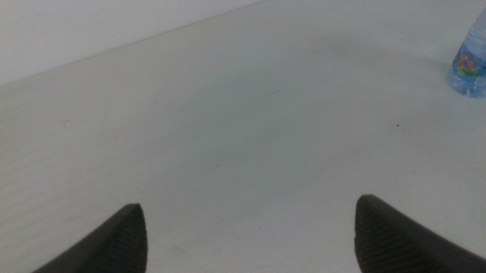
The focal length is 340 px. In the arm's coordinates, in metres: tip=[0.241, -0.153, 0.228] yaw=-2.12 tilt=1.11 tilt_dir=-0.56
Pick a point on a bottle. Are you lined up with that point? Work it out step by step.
Bottle: at (466, 76)
Going straight down, the gripper lands: below the picture
Error right in the picture ≈ 0.278 m
Error up in the picture ≈ 0.284 m
Picture right, in the arm's axes = (cos(yaw), sin(yaw)) = (cos(-2.12), sin(-2.12)) = (-0.522, -0.853)
Picture up, in the arm's axes = (-sin(yaw), cos(yaw)) = (0.853, -0.522)
Move = error right × picture right + error up × picture up = 0.278 × (-0.522, -0.853) + 0.284 × (0.853, -0.522) = (0.097, -0.385) m
Goal = tip + move = (0.241, -0.153) + (0.097, -0.385) = (0.338, -0.538) m
Length of the move = √(0.097² + (-0.385)²) = 0.397 m
Lined up (within 0.02 m)? 0.397 ≥ 0.02, so no
